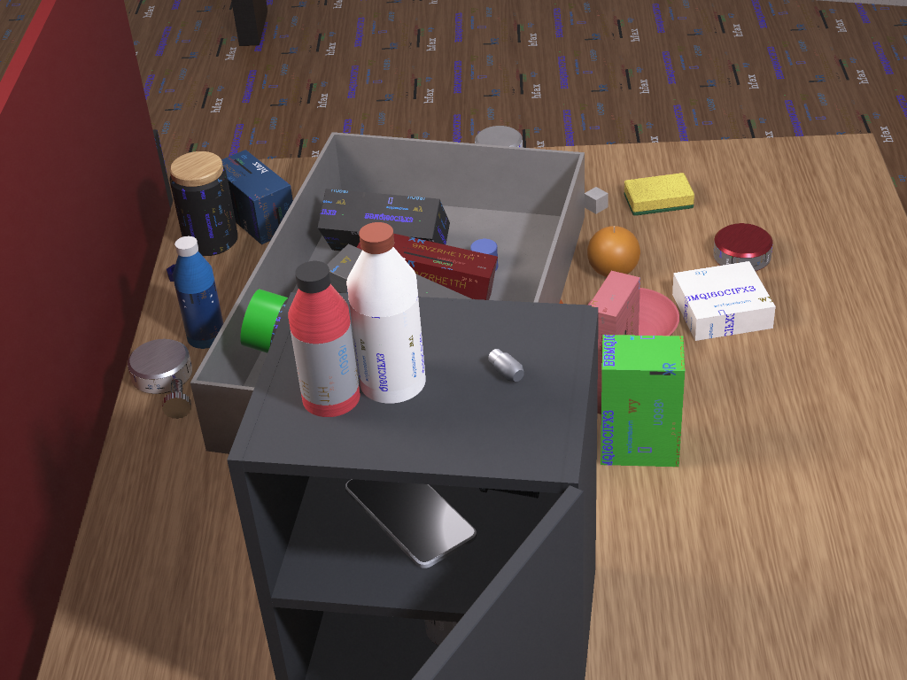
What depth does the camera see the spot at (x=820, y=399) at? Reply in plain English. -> The depth at the spot at (x=820, y=399) is 188cm.
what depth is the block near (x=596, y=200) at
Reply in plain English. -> Seen from the camera, the block near (x=596, y=200) lies at a depth of 221cm.
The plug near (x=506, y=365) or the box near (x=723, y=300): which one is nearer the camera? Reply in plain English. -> The nearer to the camera, of the plug near (x=506, y=365) and the box near (x=723, y=300), is the plug.
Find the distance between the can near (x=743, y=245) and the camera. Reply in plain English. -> The camera's distance to the can near (x=743, y=245) comes out to 209cm.
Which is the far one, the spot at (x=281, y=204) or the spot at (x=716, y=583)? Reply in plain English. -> From the camera's viewpoint, the farther of the spot at (x=281, y=204) and the spot at (x=716, y=583) is the spot at (x=281, y=204).
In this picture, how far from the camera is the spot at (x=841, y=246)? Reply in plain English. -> In this image, the depth of the spot at (x=841, y=246) is roughly 213cm.
